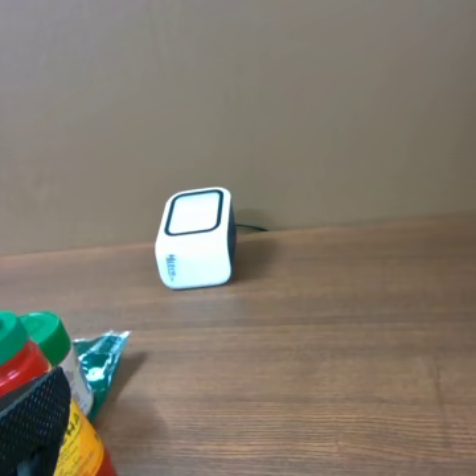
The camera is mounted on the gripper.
Which lateral direction increases the gripper's distance from the scanner? -> right
Would a 30 cm forward shift leave the gripper's fingertips short of the scanner? -> yep
